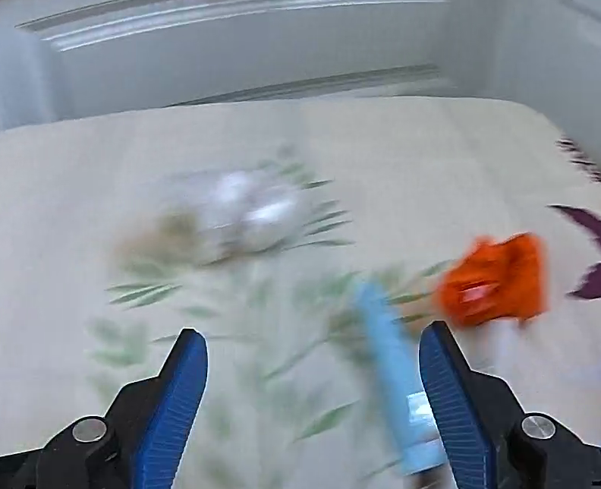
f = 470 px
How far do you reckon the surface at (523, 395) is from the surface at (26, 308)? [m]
The distance is about 0.252 metres.
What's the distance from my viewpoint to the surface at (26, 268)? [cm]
24.1 centimetres from the camera.
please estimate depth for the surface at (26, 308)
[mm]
Close to 219 millimetres.
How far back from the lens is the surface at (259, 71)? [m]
The depth is 0.624 metres.
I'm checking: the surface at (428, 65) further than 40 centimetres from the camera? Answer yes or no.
yes
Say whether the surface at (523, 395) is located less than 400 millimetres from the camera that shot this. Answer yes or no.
yes
